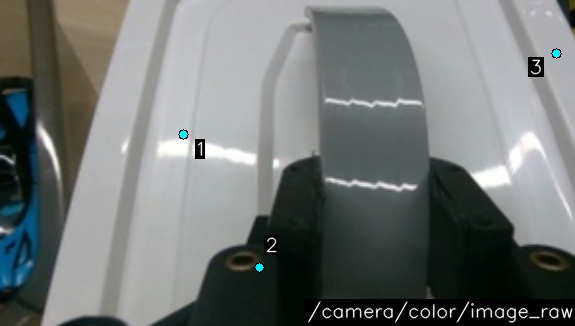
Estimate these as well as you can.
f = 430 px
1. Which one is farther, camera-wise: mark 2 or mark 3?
Mark 3
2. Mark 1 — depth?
15.3 cm
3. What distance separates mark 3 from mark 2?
13.4 cm
